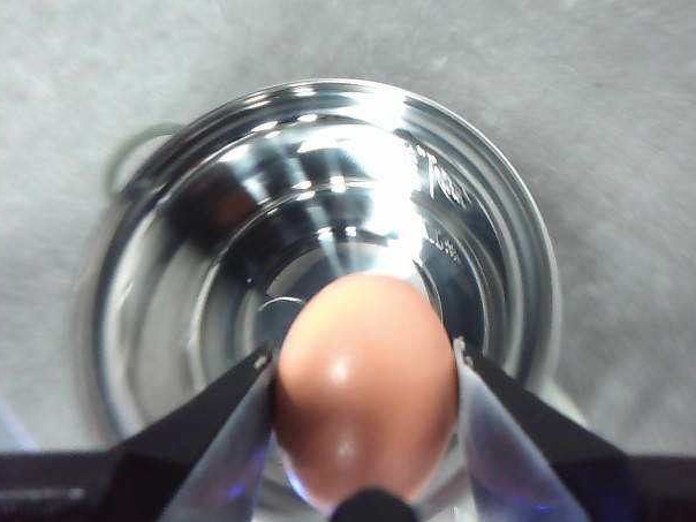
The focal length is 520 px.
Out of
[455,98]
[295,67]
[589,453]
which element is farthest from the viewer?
[295,67]

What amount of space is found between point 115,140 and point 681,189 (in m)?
0.467

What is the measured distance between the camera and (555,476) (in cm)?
7.6

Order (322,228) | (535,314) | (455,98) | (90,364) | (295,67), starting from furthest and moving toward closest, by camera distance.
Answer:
1. (295,67)
2. (455,98)
3. (322,228)
4. (90,364)
5. (535,314)

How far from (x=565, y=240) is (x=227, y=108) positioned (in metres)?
0.249

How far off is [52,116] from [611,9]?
0.510m

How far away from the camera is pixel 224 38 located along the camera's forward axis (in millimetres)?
497

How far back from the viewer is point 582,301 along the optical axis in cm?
35.7

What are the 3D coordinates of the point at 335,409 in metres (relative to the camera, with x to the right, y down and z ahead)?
(-0.002, 0.030, 0.104)

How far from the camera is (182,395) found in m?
0.306

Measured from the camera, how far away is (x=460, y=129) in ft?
0.864

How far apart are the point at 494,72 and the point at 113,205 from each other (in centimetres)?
31.6

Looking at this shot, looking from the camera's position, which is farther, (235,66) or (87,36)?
(87,36)

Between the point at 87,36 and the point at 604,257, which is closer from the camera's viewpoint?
the point at 604,257

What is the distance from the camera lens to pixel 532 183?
0.390m

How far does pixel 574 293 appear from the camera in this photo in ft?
1.180

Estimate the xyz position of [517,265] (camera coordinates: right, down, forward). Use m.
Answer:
(0.081, 0.002, 0.246)

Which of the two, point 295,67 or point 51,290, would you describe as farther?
point 295,67

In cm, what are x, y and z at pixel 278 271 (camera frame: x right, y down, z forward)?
(-5.0, 0.8, 37.8)

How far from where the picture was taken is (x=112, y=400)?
10.17 inches

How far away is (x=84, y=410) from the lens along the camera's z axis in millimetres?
252

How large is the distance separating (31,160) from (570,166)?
0.469m

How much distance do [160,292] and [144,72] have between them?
0.948ft
